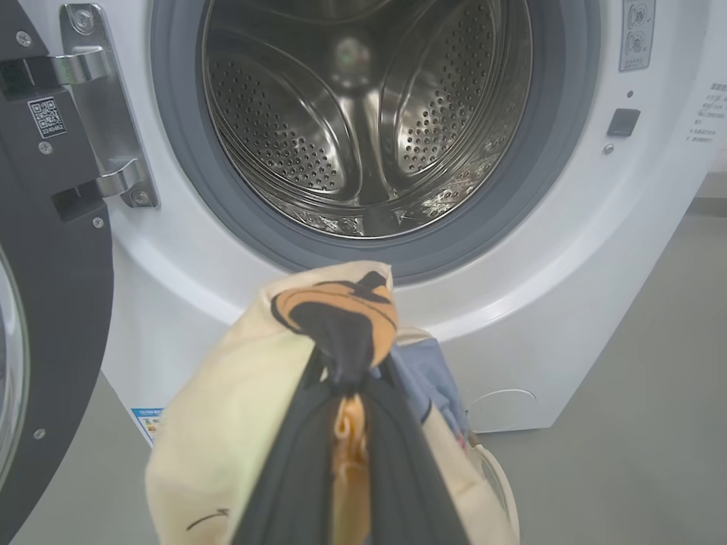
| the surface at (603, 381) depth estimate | 64.5 cm. |
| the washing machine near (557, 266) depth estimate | 36.5 cm. |
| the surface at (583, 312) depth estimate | 40.3 cm. |
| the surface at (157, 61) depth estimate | 23.2 cm. |
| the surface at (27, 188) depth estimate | 19.1 cm. |
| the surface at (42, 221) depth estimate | 20.2 cm. |
